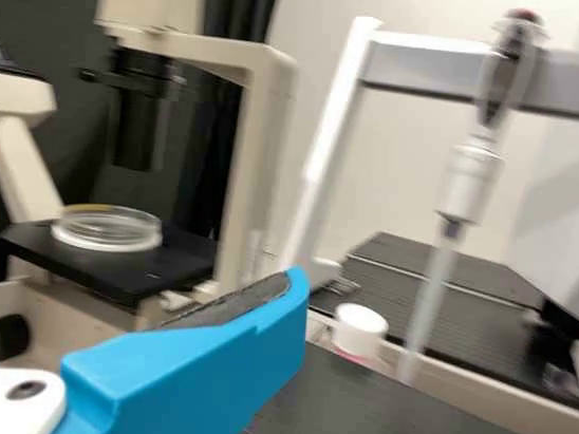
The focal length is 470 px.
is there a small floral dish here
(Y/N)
N
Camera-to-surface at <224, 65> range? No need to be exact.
0.39 metres
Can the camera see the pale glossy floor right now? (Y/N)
N
